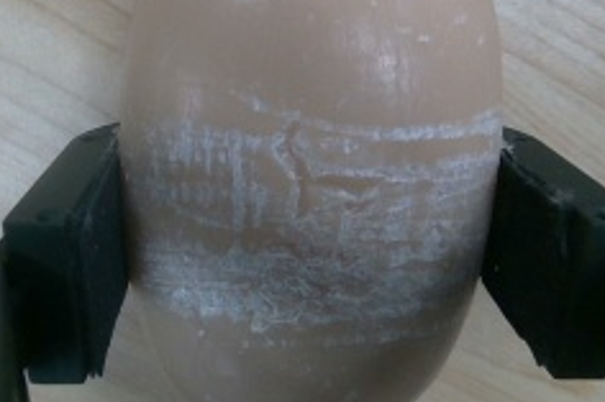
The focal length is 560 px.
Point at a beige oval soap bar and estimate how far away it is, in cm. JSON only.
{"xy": [308, 139], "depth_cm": 7.0}
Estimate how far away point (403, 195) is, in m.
0.073
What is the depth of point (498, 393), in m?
0.125
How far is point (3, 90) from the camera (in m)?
0.102
